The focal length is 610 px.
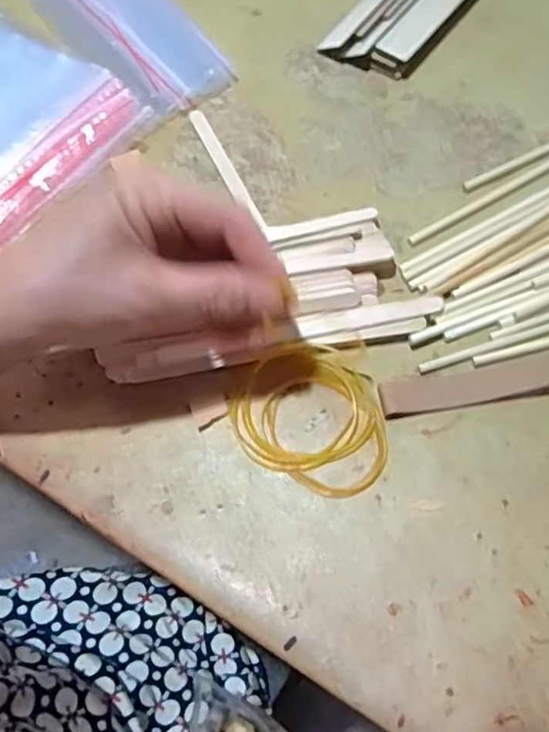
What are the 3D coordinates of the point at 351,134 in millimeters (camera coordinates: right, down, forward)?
(51, -150, 410)

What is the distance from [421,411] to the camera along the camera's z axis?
31.7 centimetres

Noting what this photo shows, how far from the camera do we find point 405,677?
0.259m

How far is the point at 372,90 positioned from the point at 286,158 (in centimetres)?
8.1

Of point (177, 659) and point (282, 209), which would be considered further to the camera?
point (177, 659)

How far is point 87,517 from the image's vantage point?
1.019 feet

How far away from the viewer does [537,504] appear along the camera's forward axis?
29.0 cm

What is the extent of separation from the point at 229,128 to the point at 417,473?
0.262 meters

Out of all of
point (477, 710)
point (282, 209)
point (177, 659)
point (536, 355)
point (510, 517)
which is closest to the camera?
point (477, 710)

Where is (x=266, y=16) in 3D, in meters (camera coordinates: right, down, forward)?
(-0.004, -0.254, 0.471)

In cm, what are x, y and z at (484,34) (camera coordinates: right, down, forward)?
(14.8, -23.1, 43.8)

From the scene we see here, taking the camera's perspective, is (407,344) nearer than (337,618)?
No

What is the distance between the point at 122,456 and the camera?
0.323m

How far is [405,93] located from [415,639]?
346 millimetres

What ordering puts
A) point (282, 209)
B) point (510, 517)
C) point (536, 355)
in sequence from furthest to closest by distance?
1. point (282, 209)
2. point (536, 355)
3. point (510, 517)

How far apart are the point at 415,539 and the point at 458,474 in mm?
41

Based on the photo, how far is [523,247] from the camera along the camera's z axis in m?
0.351

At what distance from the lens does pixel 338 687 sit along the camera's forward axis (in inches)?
10.29

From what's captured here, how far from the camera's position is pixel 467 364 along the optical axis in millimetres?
327

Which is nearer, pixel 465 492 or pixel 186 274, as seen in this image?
pixel 186 274

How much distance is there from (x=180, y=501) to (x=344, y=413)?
0.096 meters

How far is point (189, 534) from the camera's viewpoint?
29.9 cm

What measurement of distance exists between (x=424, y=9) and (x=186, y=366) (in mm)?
307
